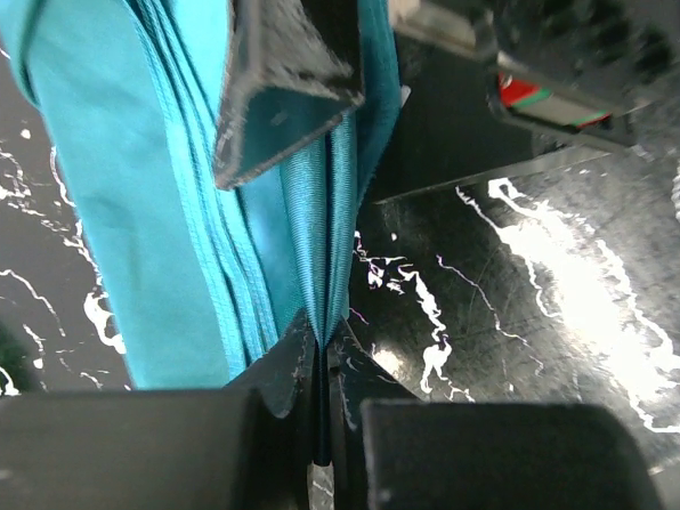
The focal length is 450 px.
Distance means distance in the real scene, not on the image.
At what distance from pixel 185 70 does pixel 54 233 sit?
12.2cm

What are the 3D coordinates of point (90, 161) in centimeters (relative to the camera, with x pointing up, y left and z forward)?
(4.0, 10.6, 18.7)

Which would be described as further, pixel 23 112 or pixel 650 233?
pixel 23 112

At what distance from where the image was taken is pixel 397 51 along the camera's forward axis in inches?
6.74

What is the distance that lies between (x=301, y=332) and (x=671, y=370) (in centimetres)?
13.7

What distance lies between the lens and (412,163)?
0.161m

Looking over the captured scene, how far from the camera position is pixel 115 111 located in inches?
7.29

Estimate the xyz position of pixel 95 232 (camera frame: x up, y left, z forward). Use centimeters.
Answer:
(1.0, 10.8, 19.3)

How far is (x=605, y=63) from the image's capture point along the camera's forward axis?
0.300 ft

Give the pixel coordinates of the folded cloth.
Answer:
(181, 194)

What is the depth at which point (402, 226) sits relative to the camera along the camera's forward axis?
0.587 ft

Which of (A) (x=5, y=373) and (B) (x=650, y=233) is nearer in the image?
(B) (x=650, y=233)

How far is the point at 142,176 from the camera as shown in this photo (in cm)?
18.7

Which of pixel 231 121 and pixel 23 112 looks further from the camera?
pixel 23 112

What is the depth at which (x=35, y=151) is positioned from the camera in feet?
0.748

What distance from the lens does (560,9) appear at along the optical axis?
78 millimetres

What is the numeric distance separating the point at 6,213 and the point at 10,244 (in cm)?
1.7

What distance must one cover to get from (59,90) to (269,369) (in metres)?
0.167
